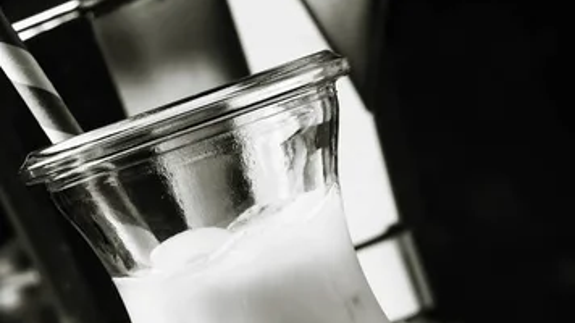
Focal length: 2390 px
1. delta depth the spot at (278, 20) vs the spot at (107, 225)?
3.4 inches
2. delta depth the spot at (123, 33) vs the ice cube at (189, 247)?
3.4 inches
3. If I'm looking through this camera, how far away is the glass jug rim?
17.6 inches
4. If I'm looking through this camera, how far away is the spot at (97, 318)?
22.1 inches
5. The ice cube at (189, 247) to the glass jug rim at (181, 117), how far?
1.0 inches
